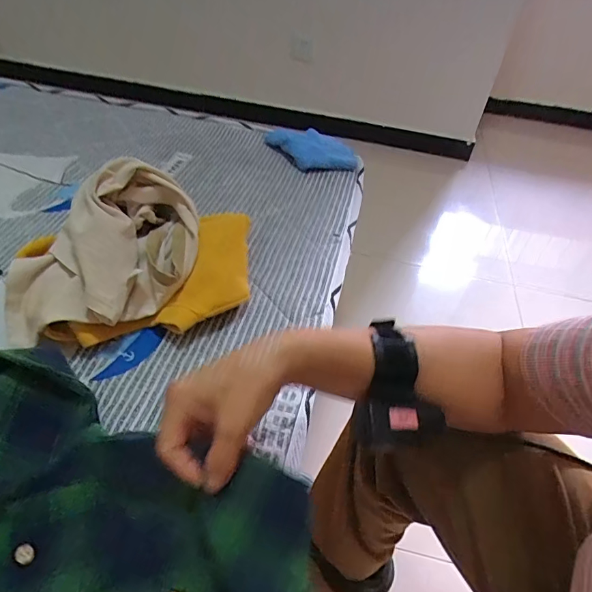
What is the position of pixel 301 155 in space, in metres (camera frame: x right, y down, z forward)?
(0.009, -0.254, 0.796)

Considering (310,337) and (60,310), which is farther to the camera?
(60,310)

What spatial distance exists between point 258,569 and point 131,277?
293mm

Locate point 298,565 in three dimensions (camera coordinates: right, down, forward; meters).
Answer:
(0.002, 0.197, 0.322)

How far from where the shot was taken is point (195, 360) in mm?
464

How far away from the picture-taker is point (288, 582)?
0.32m

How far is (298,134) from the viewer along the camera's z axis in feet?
2.73

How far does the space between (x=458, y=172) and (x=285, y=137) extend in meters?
1.46

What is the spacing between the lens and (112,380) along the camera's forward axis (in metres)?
0.43

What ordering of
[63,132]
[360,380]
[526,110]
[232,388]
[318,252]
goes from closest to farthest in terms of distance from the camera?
[232,388]
[360,380]
[318,252]
[63,132]
[526,110]

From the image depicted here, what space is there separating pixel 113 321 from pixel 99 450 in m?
0.14

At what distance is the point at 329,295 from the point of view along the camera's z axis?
55.0cm

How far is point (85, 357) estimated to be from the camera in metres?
0.45

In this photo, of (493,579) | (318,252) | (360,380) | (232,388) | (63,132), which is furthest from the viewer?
(63,132)

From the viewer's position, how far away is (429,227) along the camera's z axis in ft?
8.16

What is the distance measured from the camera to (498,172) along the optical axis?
89.11 inches

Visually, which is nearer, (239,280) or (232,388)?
(232,388)

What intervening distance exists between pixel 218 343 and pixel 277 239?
0.643 feet

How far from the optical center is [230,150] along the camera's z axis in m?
0.82

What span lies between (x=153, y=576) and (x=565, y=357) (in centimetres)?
32.7

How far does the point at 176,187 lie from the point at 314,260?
19.8cm

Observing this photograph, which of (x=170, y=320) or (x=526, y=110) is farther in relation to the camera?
(x=526, y=110)

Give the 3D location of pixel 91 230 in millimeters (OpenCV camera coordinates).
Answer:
(-204, -65, 439)
